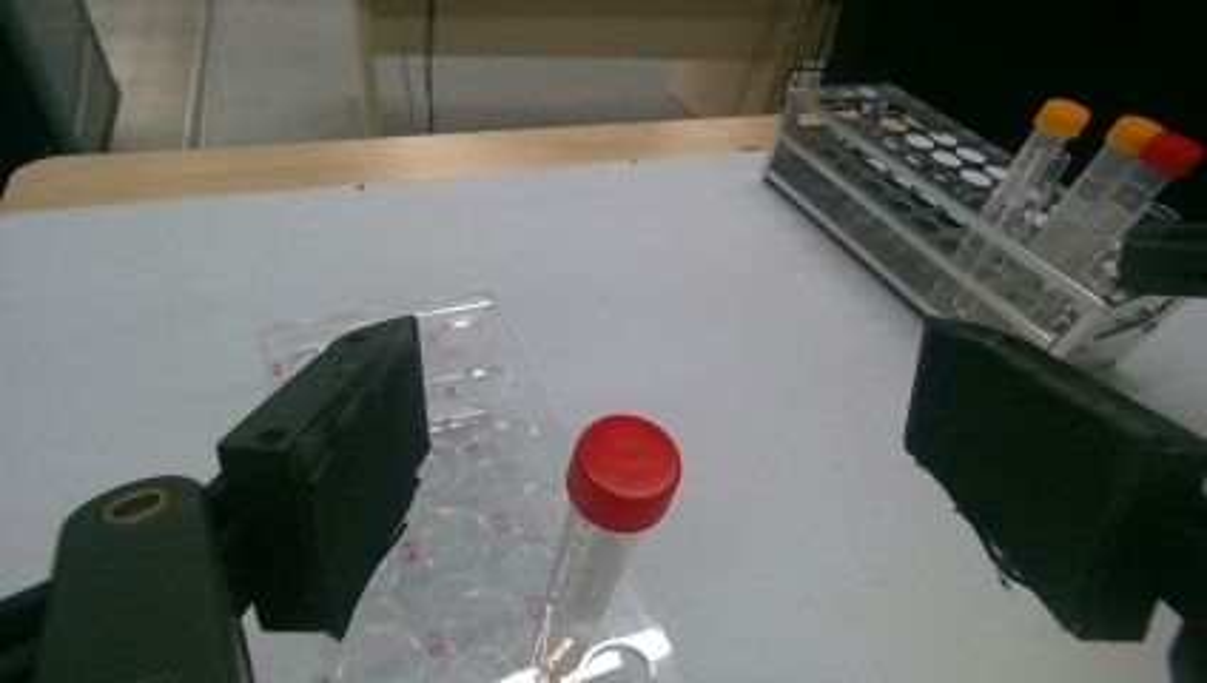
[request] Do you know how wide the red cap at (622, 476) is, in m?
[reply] ~0.019 m
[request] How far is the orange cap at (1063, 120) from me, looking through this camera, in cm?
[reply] ~30.9 cm
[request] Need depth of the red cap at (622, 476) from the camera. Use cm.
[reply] ~11.4 cm
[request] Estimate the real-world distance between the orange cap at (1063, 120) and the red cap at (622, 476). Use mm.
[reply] ~329 mm
